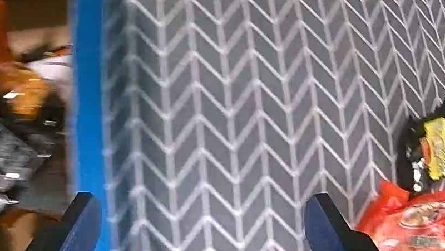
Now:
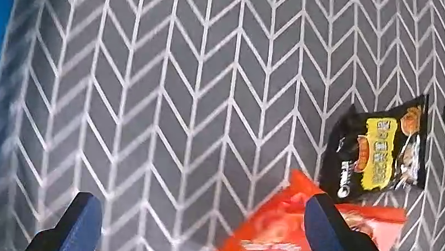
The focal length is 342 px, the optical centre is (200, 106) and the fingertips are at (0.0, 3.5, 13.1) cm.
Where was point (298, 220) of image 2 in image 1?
[395, 219]
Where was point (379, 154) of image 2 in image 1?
[437, 148]
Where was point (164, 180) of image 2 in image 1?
[283, 218]
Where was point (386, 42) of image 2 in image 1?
[419, 54]
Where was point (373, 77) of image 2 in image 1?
[417, 88]
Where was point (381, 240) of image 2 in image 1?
out of view
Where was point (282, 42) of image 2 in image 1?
[344, 78]
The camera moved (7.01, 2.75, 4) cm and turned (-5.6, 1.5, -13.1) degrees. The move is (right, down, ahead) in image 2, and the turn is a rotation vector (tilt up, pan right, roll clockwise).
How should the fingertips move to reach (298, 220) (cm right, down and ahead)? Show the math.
In image 1: (395, 219)
Lens distortion: too large to triangulate
Depth by eye ≈ 22.5 cm
Right of the camera ≈ 6.9 cm
Down from the camera ≈ 8.0 cm
Offset = (right, down, depth) - fingertips = (6.9, 8.0, 22.5) - (0.0, 3.5, 13.1) = (6.9, 4.5, 9.4) cm
Would the fingertips close on that exact spot? no
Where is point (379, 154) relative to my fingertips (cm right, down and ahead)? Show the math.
In image 1: (437, 148)
Lens distortion: too large to triangulate
Depth by eye ≈ 24.6 cm
Right of the camera ≈ 14.3 cm
Down from the camera ≈ 3.8 cm
Offset = (right, down, depth) - fingertips = (14.3, 3.8, 24.6) - (0.0, 3.5, 13.1) = (14.3, 0.3, 11.5) cm
Would the fingertips close on that exact spot? no
